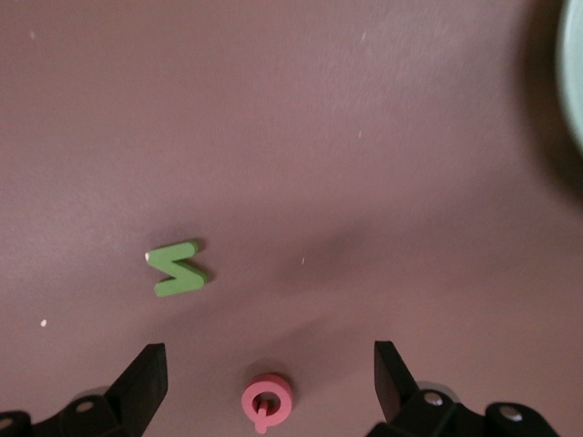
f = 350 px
Is the pale green plate at (566,61) within a radius of 9 centimeters around the gripper fingertips?
no
How far is the chunky green Z-shaped toy letter at (187,278) from where the fingertips are (centimetres)? Roughly is fine. Digits only.
8
